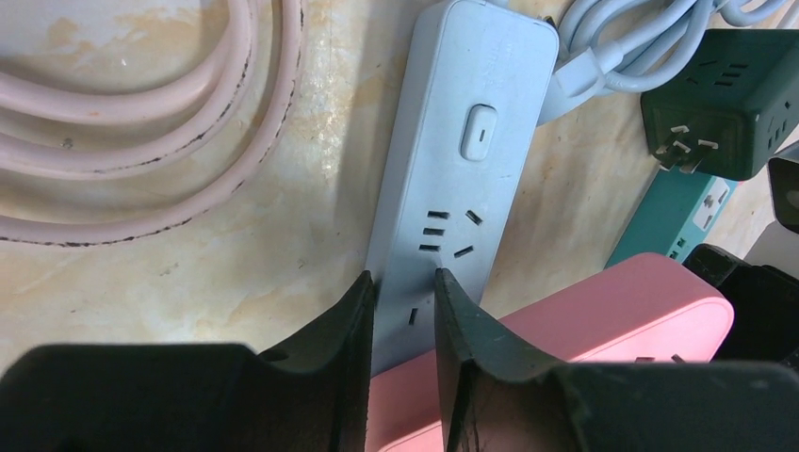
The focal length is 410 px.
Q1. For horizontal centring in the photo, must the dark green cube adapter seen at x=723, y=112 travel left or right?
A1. left

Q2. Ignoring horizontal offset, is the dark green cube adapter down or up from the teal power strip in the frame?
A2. up

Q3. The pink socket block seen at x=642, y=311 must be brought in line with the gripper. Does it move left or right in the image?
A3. left

